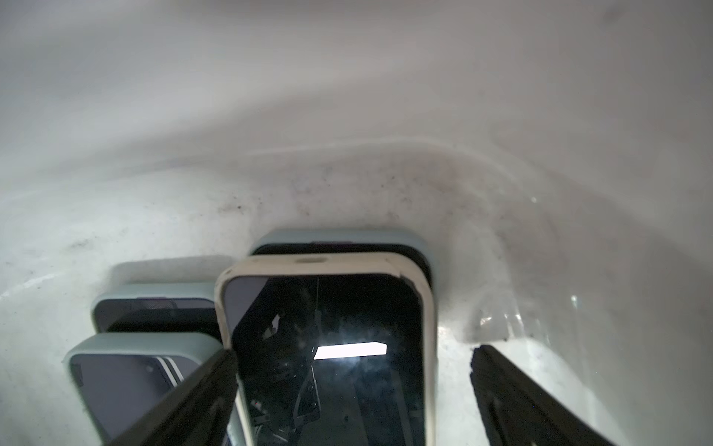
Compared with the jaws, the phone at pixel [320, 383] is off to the left.
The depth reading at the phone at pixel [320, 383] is ten centimetres.
